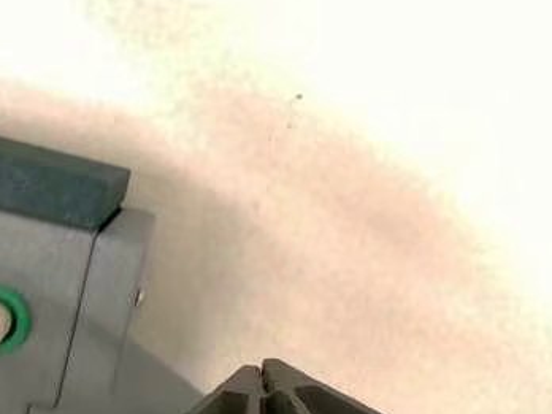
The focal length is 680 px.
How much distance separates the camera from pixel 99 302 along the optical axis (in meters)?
0.13

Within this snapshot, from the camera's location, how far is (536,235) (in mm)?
230

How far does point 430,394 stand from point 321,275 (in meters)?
0.06

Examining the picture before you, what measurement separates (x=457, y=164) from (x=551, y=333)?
0.07 meters

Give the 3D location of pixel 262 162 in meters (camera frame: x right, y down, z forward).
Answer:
(-0.005, -0.014, 0.216)

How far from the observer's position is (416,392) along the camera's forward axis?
0.758 ft

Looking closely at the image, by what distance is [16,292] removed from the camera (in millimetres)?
126

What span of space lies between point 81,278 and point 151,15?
0.347 ft

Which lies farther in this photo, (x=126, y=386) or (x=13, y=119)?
(x=13, y=119)

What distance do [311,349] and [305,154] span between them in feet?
0.21

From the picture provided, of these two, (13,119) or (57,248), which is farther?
(13,119)

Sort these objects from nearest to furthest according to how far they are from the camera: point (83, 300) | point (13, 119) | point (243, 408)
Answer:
point (243, 408), point (83, 300), point (13, 119)

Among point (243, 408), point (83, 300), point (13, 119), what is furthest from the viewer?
point (13, 119)

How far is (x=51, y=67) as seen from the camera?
0.20 metres

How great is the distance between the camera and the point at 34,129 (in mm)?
205

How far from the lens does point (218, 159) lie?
0.700ft

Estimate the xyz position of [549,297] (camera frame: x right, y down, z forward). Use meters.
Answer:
(0.092, 0.031, 0.233)

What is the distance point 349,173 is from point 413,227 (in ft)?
0.09

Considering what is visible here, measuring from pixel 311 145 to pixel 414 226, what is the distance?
0.142 feet

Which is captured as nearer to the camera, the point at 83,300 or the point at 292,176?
the point at 83,300

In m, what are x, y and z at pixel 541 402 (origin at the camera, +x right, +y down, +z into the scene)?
(0.092, 0.069, 0.237)

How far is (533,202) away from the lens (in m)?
0.23

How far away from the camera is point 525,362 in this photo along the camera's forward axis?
9.25 inches
